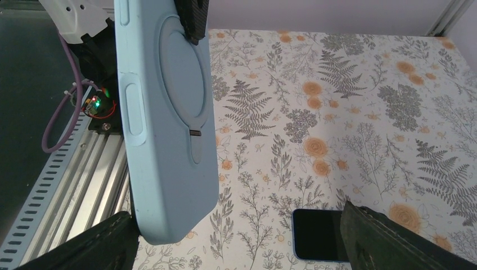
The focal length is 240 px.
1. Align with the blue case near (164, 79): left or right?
left
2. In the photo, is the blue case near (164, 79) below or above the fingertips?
above
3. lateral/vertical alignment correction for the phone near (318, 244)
10.6 centimeters to the right and 21.3 centimeters down
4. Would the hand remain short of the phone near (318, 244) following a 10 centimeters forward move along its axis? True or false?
true
